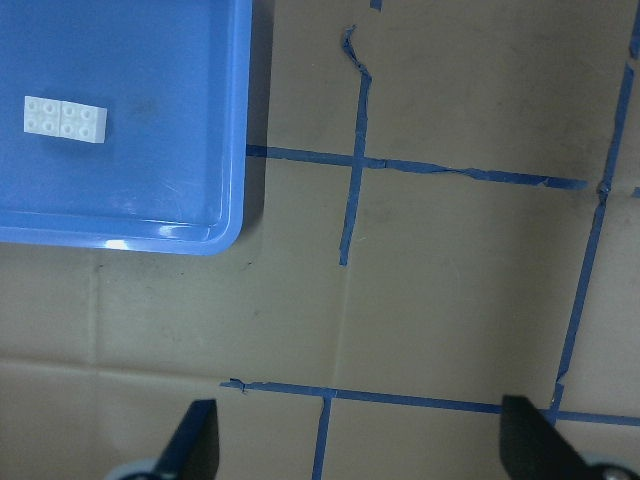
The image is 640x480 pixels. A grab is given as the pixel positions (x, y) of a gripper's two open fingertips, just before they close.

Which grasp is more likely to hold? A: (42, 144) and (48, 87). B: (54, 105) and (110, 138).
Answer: A

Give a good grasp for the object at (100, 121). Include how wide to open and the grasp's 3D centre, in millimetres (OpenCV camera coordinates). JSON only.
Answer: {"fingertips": [[67, 149], [71, 90]], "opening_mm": 54, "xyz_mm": [-234, -111, 429]}

